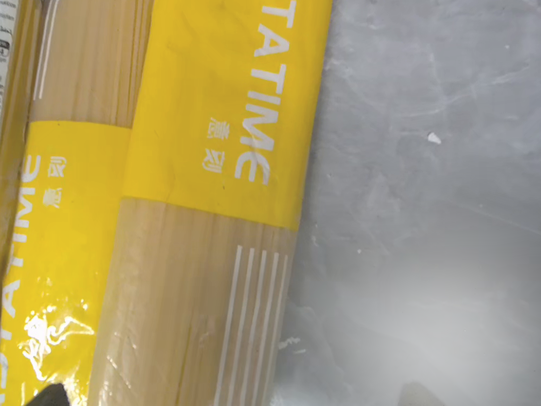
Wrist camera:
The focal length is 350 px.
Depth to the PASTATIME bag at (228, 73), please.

15.8 cm

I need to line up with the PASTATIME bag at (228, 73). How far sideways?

right: 0.1 cm

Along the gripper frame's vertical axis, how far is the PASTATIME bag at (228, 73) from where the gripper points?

up: 6.3 cm

